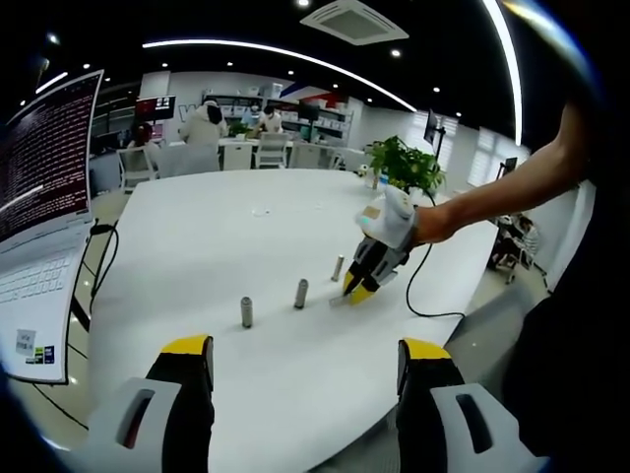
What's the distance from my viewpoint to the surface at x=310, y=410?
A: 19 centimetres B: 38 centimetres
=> A: 19 centimetres
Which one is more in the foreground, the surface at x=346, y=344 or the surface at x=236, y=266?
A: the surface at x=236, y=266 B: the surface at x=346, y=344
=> B: the surface at x=346, y=344
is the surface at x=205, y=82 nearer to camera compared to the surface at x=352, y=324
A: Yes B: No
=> B: No
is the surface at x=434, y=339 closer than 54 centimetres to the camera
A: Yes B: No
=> A: Yes
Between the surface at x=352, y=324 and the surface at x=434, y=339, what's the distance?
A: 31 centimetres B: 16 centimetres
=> B: 16 centimetres
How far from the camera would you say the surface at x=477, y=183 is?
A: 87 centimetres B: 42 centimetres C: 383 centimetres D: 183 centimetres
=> C: 383 centimetres
